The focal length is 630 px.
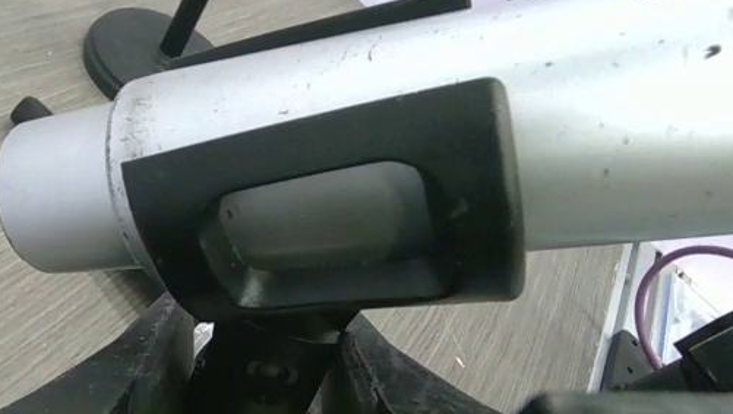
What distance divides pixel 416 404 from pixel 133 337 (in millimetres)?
53

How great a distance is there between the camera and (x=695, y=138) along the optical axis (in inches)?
2.88

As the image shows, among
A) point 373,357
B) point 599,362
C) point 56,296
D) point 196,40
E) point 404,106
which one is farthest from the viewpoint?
point 599,362

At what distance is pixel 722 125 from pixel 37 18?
0.44 m

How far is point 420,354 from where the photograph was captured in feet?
1.39

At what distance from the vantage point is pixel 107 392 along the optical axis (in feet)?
0.26

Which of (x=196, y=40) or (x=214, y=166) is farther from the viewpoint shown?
(x=196, y=40)

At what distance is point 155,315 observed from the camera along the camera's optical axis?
0.394 ft

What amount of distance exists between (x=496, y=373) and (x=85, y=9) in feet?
1.30

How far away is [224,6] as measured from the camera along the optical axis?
56.3cm

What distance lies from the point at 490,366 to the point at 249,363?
0.39m

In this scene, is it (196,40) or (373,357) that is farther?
(196,40)

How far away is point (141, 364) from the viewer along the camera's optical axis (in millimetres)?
93

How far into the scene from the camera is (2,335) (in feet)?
0.86

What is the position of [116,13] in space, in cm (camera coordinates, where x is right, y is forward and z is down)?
(-18.0, 43.7, -14.0)

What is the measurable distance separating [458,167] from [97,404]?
0.174 ft

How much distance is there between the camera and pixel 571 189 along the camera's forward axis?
0.248ft

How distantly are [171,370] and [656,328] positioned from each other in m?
0.62

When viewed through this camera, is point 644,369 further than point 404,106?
Yes

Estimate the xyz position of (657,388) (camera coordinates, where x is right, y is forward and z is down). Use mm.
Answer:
(203, 478, 129)

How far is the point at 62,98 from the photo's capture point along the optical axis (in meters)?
0.38

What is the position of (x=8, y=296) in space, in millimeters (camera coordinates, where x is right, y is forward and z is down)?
(-169, 275, 42)

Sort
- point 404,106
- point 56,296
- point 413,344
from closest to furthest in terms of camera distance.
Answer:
point 404,106 → point 56,296 → point 413,344
